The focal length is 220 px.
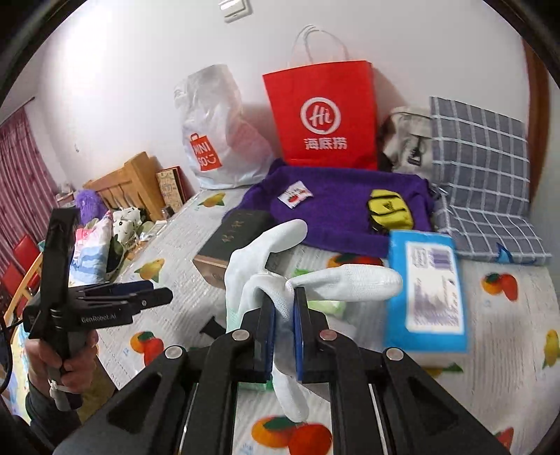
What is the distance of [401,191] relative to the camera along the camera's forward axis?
37.9 cm

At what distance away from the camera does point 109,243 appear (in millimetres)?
845

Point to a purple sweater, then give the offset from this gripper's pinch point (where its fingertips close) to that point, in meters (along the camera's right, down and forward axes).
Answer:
[335, 207], offset (0.098, -0.096, 0.275)

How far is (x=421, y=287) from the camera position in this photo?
0.18m

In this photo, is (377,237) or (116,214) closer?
(377,237)

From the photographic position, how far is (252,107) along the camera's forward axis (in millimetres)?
547

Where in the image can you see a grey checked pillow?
(482, 168)

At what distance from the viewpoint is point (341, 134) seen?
0.41 m

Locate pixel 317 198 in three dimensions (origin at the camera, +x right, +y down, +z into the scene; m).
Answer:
(0.069, -0.081, 0.438)

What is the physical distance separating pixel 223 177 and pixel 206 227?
150mm

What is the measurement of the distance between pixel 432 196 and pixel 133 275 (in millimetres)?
620

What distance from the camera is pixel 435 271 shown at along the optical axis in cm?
19.3

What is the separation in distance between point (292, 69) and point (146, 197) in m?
0.90

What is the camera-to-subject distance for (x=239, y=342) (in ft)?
0.24

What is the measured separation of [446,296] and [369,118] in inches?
14.23

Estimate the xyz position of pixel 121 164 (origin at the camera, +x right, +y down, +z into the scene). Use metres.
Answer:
(-1.000, -0.451, 0.997)

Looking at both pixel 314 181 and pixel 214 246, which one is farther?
pixel 314 181

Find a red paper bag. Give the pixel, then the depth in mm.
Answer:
(323, 116), 400 mm

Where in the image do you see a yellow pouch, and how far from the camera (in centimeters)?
(388, 208), 33.6 centimeters

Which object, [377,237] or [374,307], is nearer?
[374,307]

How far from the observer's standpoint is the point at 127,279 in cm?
37.6

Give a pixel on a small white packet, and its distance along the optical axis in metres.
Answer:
(294, 197), 0.445 metres

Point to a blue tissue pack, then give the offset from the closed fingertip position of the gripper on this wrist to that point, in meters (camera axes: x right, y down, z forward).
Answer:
[426, 291], offset (0.144, 0.018, 0.051)
